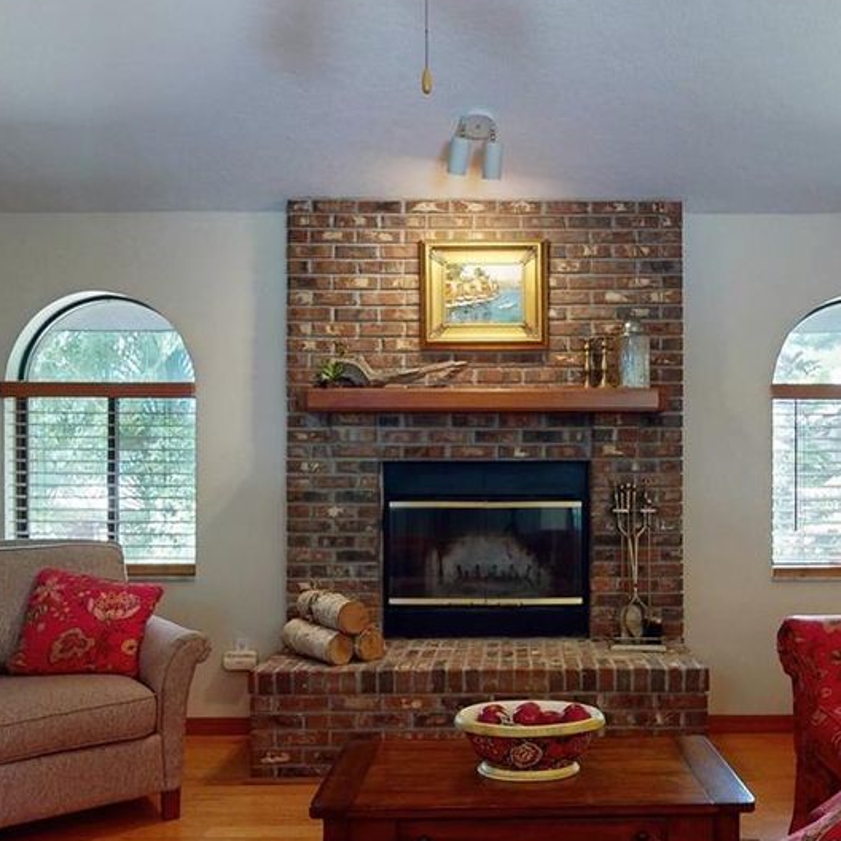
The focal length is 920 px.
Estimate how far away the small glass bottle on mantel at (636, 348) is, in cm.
415.2
